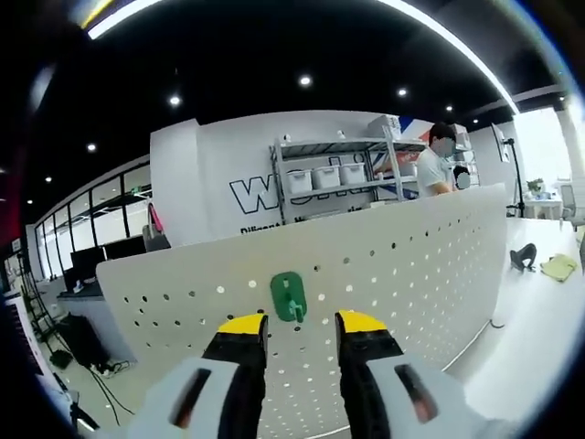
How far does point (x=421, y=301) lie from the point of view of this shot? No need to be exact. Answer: It's 18 centimeters away.
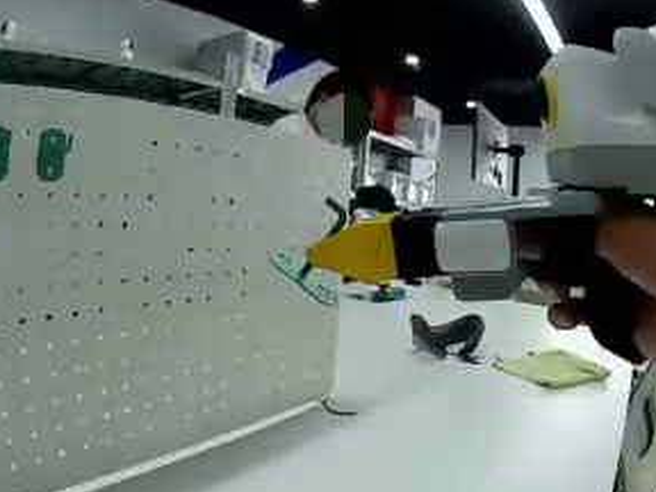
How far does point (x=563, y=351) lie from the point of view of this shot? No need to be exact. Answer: It's 103 centimeters away.
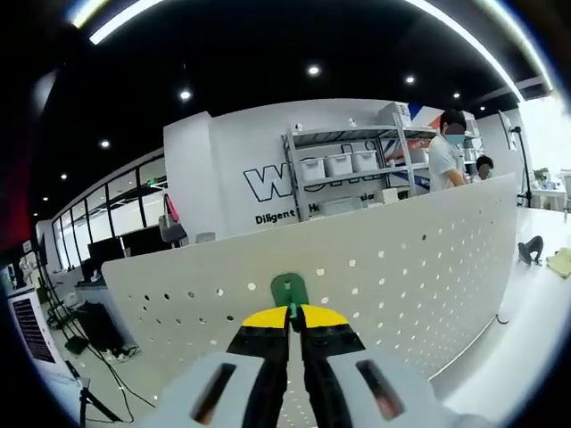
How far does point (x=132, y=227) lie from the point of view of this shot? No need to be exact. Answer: It's 273 centimeters away.
